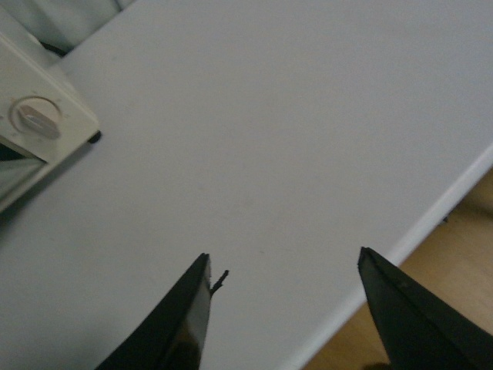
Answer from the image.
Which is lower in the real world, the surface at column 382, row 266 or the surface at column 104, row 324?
The surface at column 104, row 324
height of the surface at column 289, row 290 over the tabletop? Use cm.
Around 0.0cm
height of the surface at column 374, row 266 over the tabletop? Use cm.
Around 14.8cm
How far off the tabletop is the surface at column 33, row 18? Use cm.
Around 5.9cm
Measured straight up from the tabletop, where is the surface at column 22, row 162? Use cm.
Around 5.4cm
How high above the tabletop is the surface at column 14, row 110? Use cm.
Around 9.7cm
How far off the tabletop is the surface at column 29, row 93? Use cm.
Around 10.0cm
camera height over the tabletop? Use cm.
Around 24.6cm
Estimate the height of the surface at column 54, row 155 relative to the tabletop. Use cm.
Around 4.2cm
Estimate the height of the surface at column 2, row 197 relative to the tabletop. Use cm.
Around 3.8cm
